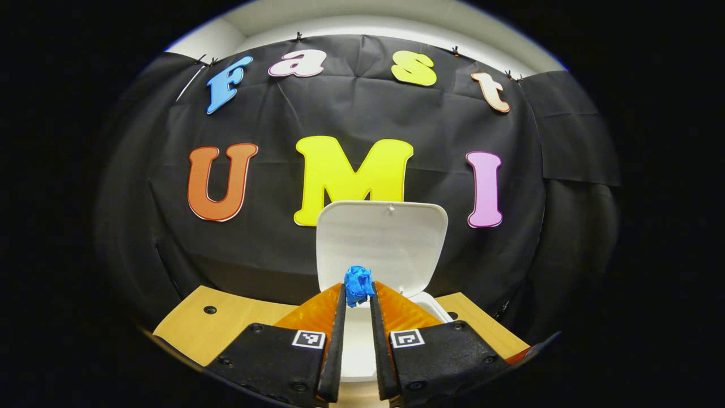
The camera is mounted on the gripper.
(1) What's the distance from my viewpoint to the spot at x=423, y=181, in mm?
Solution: 523
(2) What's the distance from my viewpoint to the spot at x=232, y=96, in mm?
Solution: 423
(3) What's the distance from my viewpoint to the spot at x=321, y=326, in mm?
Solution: 75
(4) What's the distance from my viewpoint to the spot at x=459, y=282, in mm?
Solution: 596
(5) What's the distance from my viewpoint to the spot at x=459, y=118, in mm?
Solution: 509
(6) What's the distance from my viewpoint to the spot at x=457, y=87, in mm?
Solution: 492
